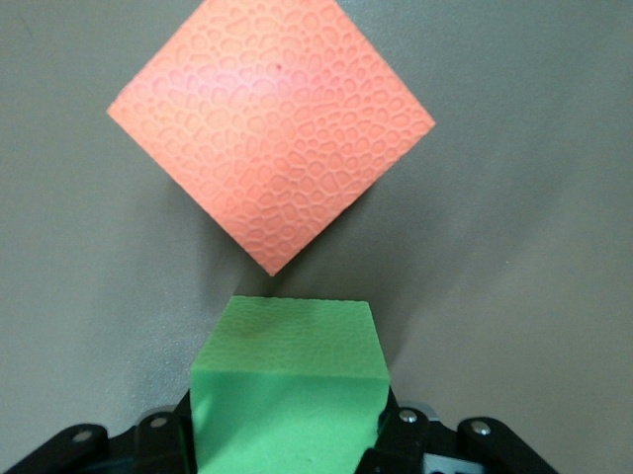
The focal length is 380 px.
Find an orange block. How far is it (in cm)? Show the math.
Position in the image: (269, 108)
Edges: (186, 22), (359, 195)
Span in the image = √((359 − 186)² + (195 − 22)²) = 245 px
Real span ≈ 5.7 cm
Distance = focal length × real span ÷ span in the image = 380 × 5.7 ÷ 245 = 8.8 cm
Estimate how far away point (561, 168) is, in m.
0.16
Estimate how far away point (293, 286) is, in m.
0.17
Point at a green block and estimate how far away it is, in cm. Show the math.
Position in the image: (291, 375)
Edges: (191, 385), (389, 385)
Span in the image = 389 − 191 = 198 px
Real span ≈ 5.8 cm
Distance = focal length × real span ÷ span in the image = 380 × 5.8 ÷ 198 = 11.1 cm
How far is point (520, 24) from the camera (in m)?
0.15
